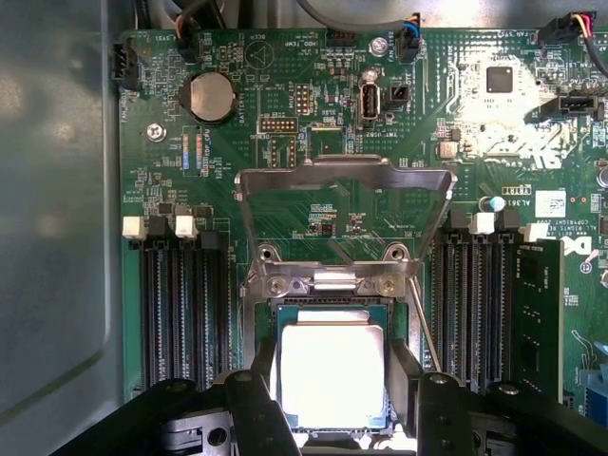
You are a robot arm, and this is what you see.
Operator: Find the distance between the spot at pixel 169,223 and the camera. Roughly is fine.
Robot: about 0.16 m
Operator: Judging from the image, how far is the spot at pixel 17,186 from the socket at 331,361? Roughly is fine.
Robot: about 0.12 m
Operator: How far does the camera sit from the spot at pixel 256,99? Roughly is fine.
Robot: about 0.16 m
